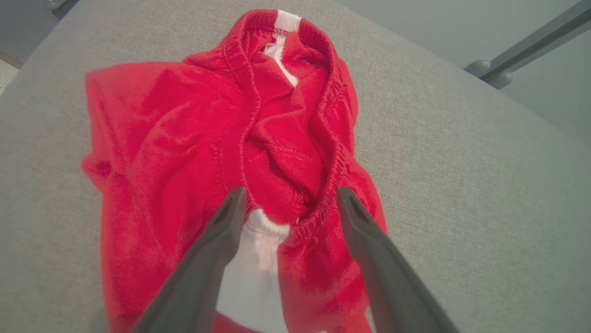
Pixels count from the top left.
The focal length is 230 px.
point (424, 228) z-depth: 0.179 metres
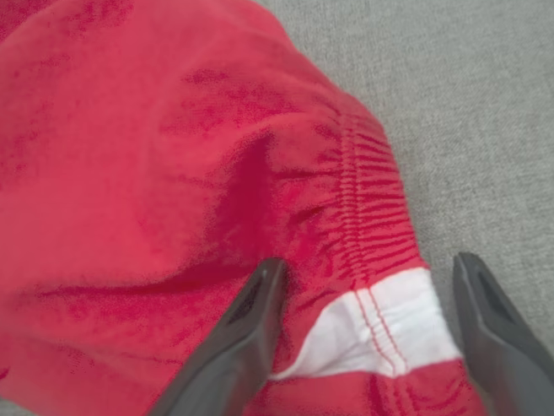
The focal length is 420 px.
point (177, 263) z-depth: 0.109 metres
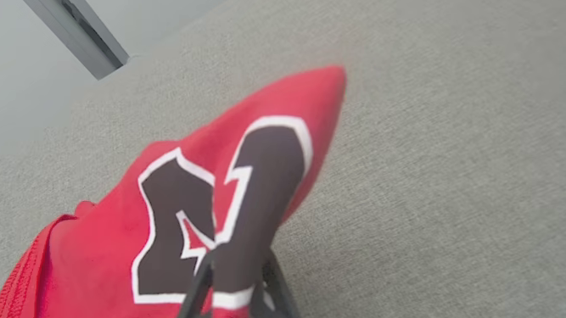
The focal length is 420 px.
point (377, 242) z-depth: 0.186 metres
